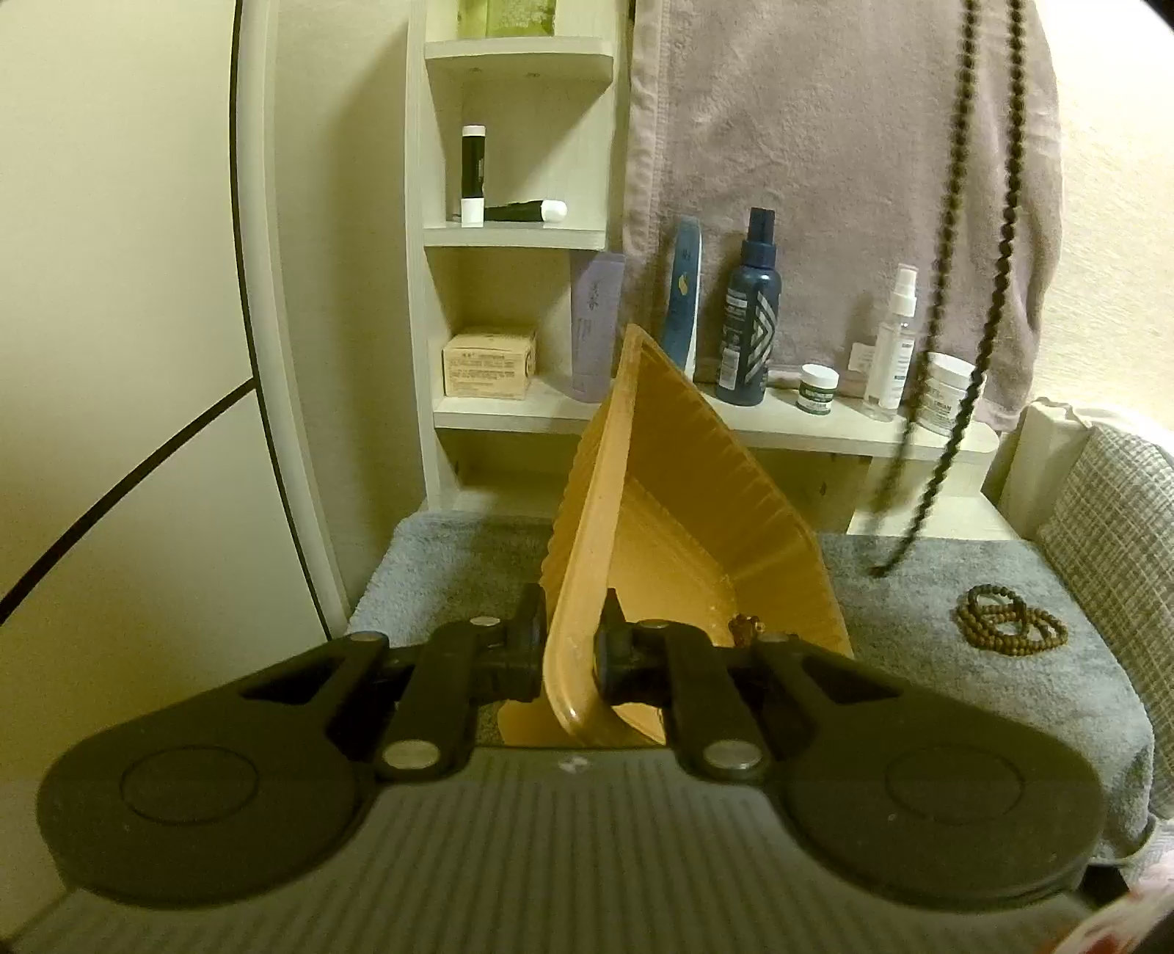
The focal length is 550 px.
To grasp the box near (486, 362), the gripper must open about 69 millimetres.
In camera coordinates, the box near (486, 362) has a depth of 396 millimetres.
